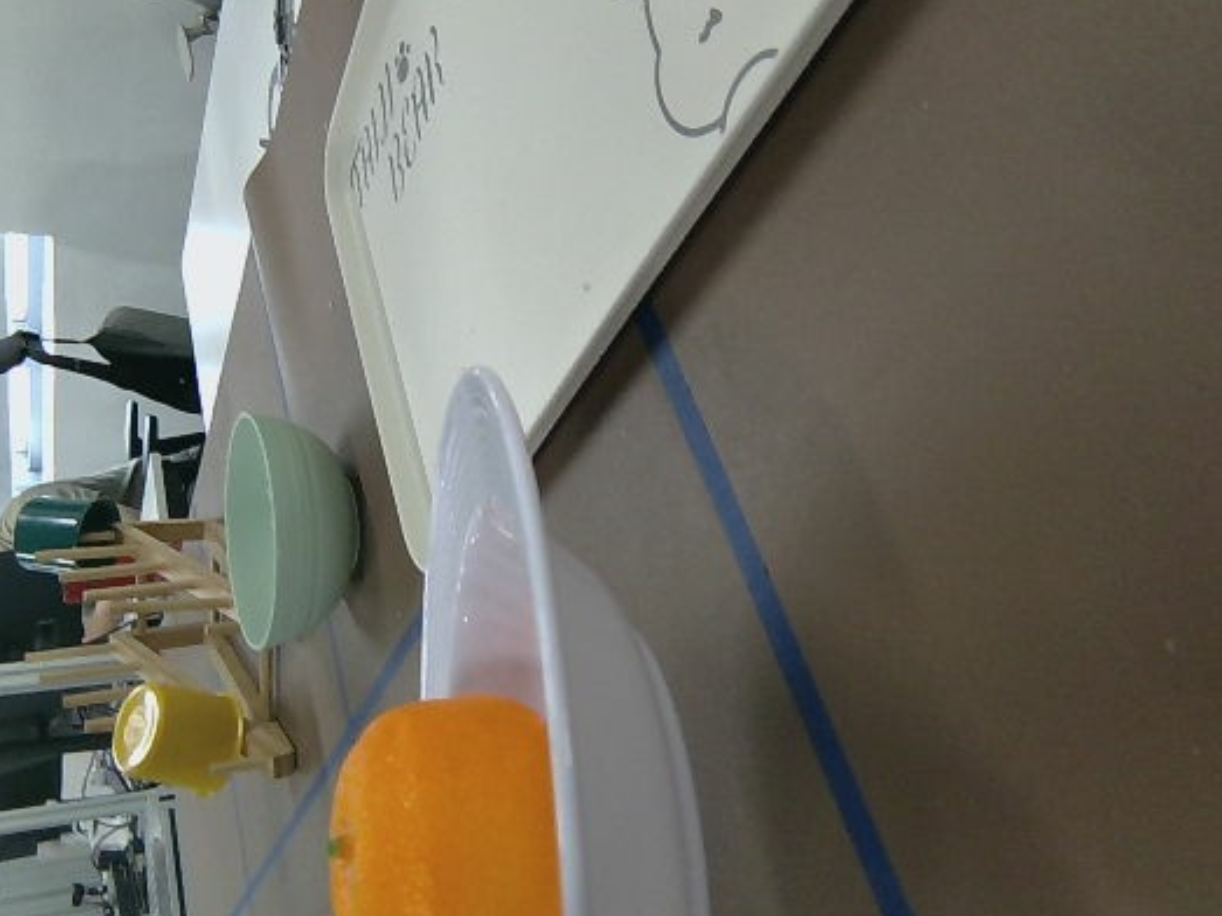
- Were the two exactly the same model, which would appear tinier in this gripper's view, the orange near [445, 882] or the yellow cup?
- the yellow cup
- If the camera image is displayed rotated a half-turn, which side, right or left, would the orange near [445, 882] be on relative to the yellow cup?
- left
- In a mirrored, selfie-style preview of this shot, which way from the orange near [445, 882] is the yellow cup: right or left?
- right
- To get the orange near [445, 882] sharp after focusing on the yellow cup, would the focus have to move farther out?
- no
